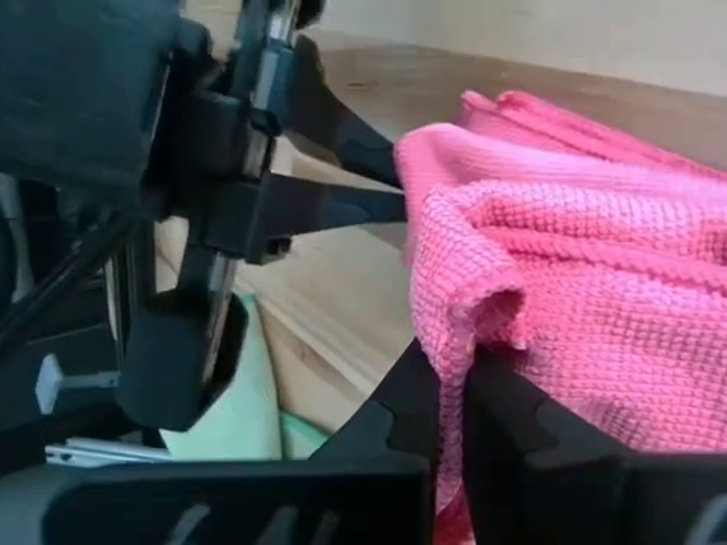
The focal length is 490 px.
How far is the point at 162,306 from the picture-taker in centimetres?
16.3

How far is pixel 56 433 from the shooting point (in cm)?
49.4

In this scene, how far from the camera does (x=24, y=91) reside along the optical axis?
10.7cm

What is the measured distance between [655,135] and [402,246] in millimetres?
115

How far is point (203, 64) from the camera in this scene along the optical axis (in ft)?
0.486

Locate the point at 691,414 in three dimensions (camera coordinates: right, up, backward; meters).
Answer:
(0.069, -0.030, -0.097)

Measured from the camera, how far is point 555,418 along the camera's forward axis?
0.215 ft

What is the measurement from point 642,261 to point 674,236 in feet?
0.036

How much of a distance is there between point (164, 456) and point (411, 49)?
45.2 cm

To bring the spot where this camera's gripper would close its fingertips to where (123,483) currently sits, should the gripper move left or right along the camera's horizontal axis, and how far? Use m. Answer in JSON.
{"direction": "left", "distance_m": 0.036}

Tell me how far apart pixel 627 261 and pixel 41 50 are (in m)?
0.133

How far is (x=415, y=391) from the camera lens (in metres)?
0.077

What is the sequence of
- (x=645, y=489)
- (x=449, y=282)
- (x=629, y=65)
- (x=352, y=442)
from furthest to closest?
(x=629, y=65) > (x=449, y=282) > (x=352, y=442) > (x=645, y=489)

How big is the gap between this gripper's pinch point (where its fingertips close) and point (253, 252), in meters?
0.078

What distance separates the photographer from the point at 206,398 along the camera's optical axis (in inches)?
6.82

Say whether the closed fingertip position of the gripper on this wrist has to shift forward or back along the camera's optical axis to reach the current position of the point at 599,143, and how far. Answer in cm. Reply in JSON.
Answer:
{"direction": "forward", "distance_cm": 4.0}

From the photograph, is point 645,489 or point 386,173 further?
point 386,173

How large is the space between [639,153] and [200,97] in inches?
5.15

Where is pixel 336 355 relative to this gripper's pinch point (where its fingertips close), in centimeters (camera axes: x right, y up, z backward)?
(-3.3, -2.8, -17.3)

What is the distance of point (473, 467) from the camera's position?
7.9cm

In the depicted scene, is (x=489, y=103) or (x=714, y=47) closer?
(x=714, y=47)

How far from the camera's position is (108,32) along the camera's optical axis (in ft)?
0.351

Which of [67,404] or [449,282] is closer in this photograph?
[449,282]

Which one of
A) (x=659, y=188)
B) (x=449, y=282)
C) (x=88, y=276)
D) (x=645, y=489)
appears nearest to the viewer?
(x=645, y=489)

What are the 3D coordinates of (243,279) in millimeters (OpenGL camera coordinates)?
(-84, -5, -353)

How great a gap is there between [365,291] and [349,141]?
0.098 meters

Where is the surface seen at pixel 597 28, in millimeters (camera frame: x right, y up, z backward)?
(73, 76, -147)
